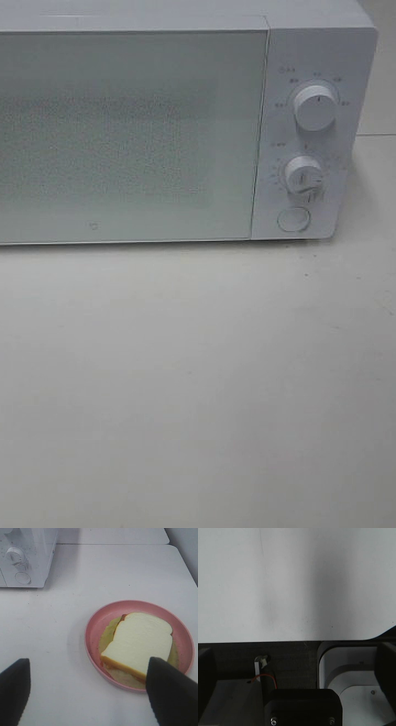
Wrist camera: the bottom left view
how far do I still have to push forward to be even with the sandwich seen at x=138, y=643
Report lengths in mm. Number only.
224
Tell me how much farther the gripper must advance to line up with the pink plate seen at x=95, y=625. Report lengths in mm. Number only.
305
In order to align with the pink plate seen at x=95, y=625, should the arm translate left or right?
right
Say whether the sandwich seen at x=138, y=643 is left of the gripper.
No.
